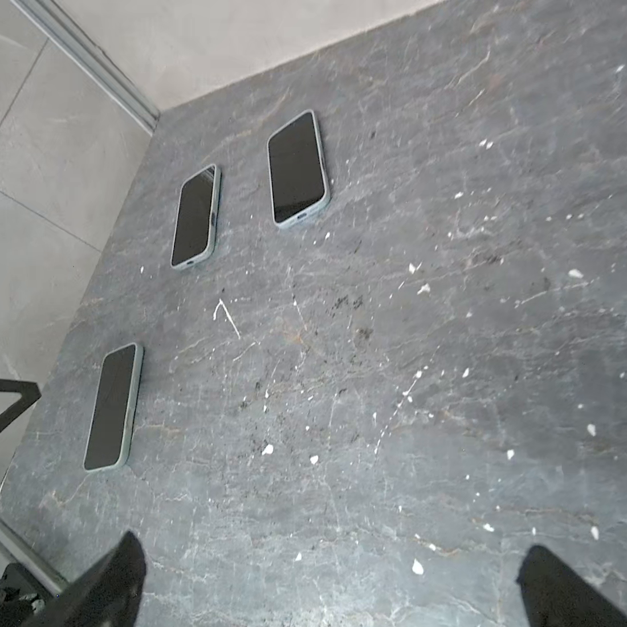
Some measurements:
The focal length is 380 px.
gripper has to go left to reach the phone seen at (297, 167)?

yes

I need the approach-axis distance from the fingertips to the phone seen at (297, 167). [meters] Tell me briefly.

About 0.442 metres along the axis.

